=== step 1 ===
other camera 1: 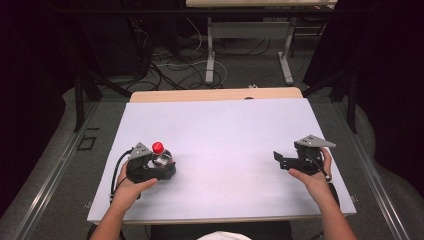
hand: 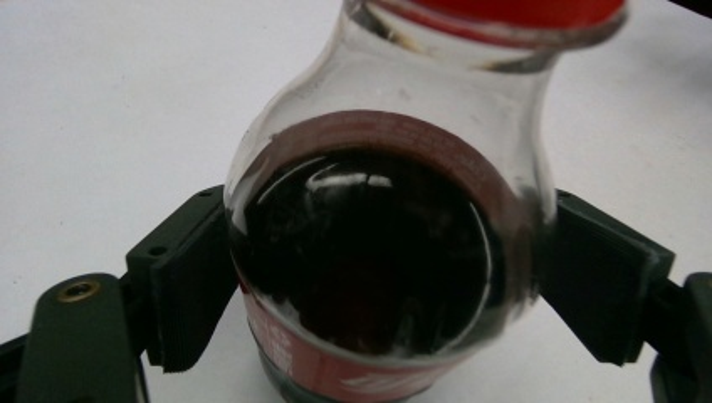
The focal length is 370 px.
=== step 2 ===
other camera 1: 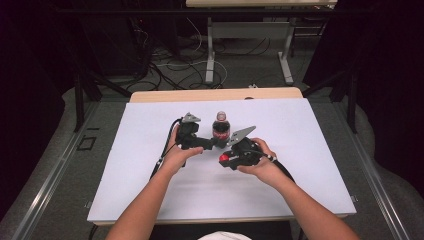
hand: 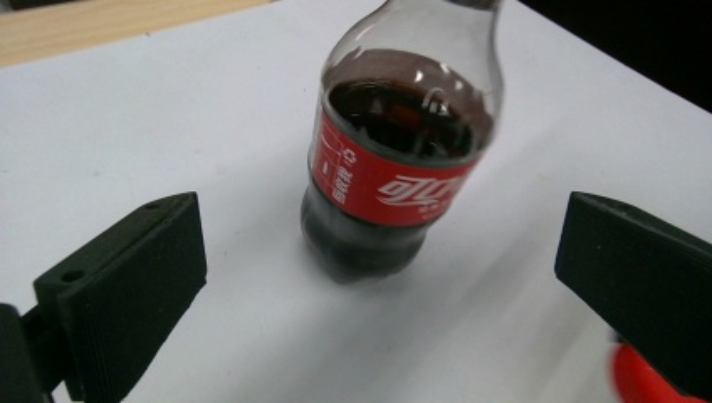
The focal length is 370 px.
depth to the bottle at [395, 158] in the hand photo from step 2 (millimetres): 110
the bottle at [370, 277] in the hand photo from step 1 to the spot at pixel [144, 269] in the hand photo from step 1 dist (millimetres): 43
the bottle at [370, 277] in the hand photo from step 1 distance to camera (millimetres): 68
